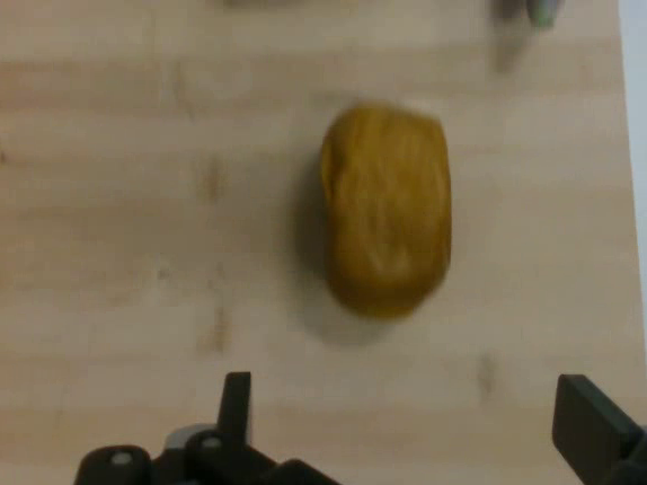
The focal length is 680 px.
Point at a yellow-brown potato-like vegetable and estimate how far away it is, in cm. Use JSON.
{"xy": [384, 164], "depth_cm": 28.1}
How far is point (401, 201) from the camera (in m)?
0.278
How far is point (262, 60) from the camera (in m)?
0.332
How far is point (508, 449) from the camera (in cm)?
31.0
